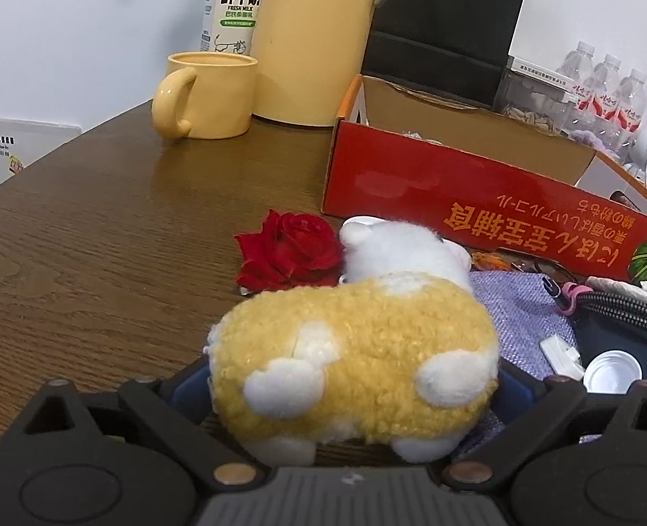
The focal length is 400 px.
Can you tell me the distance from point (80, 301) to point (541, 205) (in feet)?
0.951

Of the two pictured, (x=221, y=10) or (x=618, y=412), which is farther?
(x=221, y=10)

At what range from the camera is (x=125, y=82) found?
2.302 feet

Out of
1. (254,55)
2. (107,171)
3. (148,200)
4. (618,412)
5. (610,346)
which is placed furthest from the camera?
(254,55)

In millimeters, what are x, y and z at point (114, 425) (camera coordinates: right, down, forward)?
(-53, 41, 86)

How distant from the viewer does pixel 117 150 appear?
1.077ft

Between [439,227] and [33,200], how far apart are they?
0.984 ft

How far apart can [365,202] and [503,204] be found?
0.095m

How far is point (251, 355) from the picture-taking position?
0.108m

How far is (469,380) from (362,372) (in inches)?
1.18

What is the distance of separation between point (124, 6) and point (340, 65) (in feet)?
1.777

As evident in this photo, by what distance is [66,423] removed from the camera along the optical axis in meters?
0.079

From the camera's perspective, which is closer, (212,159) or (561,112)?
(212,159)

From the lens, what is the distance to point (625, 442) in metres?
0.055

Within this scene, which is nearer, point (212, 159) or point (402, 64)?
point (212, 159)

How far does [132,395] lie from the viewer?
0.087m

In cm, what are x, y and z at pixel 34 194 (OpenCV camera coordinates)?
(-22.1, -5.0, 24.7)

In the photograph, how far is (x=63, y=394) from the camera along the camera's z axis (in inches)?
3.18

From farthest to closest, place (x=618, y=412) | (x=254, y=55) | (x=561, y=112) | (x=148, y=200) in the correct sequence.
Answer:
1. (x=561, y=112)
2. (x=254, y=55)
3. (x=148, y=200)
4. (x=618, y=412)

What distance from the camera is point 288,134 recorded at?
1.380 feet

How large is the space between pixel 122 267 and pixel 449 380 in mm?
180

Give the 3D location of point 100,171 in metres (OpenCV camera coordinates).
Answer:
(-0.184, -0.073, 0.288)

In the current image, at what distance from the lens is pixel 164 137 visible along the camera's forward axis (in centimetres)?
33.5
